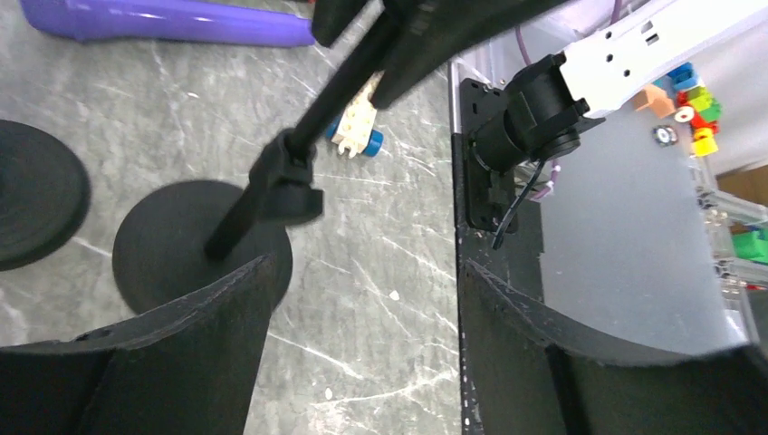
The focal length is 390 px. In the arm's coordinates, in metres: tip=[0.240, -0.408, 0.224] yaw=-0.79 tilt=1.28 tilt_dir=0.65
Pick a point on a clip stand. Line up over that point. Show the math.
Clip stand: pixel (204, 226)
Spot straight below the gripper: (276, 322)
Gap right in the picture ~ -0.065 m
Gap up in the picture ~ 0.048 m
Picture right, in the arm's axes = (cos(yaw), sin(yaw)) = (cos(-0.79), sin(-0.79)) = (0.704, -0.710)
Picture up, in the arm's axes = (-sin(yaw), cos(yaw)) = (0.710, 0.704)
Move = gap right * picture right + gap up * picture up = -0.065 * (0.704, -0.710) + 0.048 * (0.710, 0.704) = (-0.012, 0.080) m
Goal = tip + move = (0.240, -0.408) + (-0.012, 0.080) = (0.228, -0.328) m
Distance to move = sqrt((-0.012)**2 + 0.080**2) = 0.081 m
Lined up to begin with (within 0.02 m)? 0.081 >= 0.02, so no
